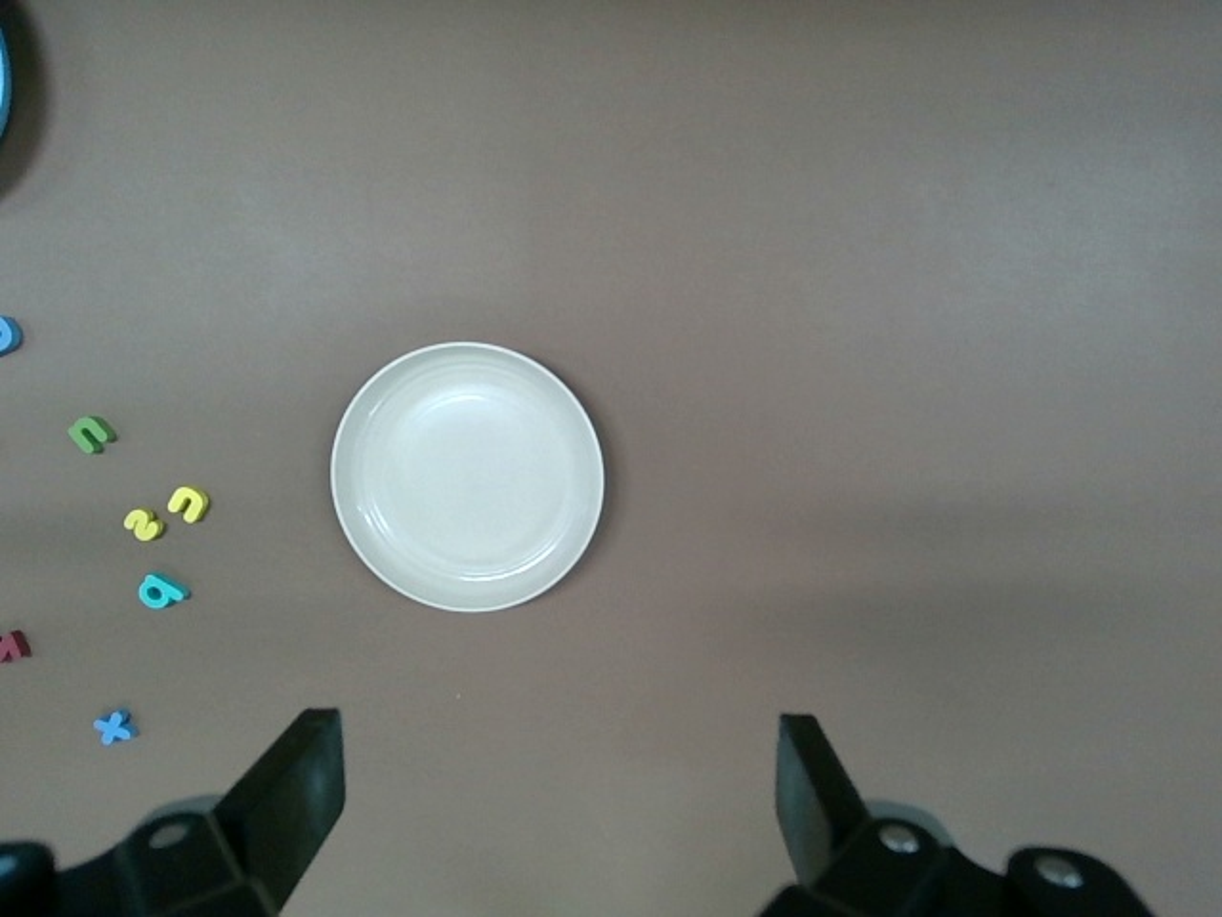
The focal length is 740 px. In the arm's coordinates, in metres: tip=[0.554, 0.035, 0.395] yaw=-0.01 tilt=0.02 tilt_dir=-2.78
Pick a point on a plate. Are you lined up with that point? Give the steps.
Plate: pixel (464, 457)
Spot straight below the gripper: (606, 480)
Error right in the picture ≈ -0.106 m
Error up in the picture ≈ 0.016 m
Picture right, in the arm's axes = (cos(yaw), sin(yaw)) = (cos(-0.01), sin(-0.01)) = (1.000, -0.010)
Picture up, in the arm's axes = (-sin(yaw), cos(yaw)) = (0.010, 1.000)
Move = error right · picture right + error up · picture up = -0.106 · (1.000, -0.010) + 0.016 · (0.010, 1.000) = (-0.106, 0.017) m
Goal = tip + move = (0.554, 0.035) + (-0.106, 0.017) = (0.448, 0.052) m
Length of the move = √((-0.106)² + 0.017²) = 0.107 m
Lined up (within 0.02 m)? 0.107 ≥ 0.02, so no
